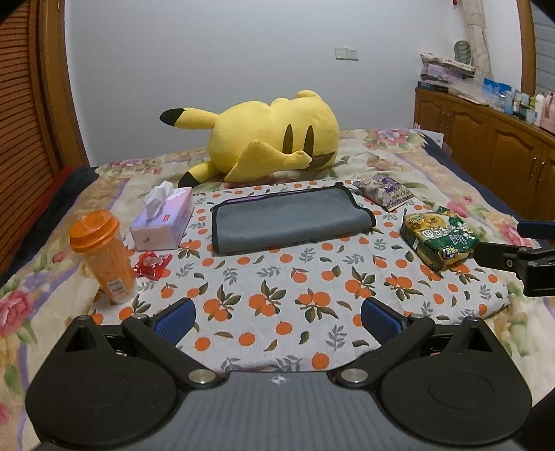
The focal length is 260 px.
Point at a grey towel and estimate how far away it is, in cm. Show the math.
Location: (291, 218)
Edge pixels: (211, 230), (363, 207)
Size in the image = √((363 - 211)² + (230 - 207)²) = 154 px
Actual size ≈ 30.7 cm
Depth = focal length × actual size / size in the image = 260 × 30.7 / 154 = 51.8 cm
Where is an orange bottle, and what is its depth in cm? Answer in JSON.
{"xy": [104, 253], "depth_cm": 29.0}
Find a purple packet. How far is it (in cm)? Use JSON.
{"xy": [385, 190], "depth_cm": 55.4}
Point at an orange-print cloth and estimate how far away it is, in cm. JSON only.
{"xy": [278, 295], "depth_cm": 36.2}
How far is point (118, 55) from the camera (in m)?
1.142
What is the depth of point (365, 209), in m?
0.490
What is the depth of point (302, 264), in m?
0.411
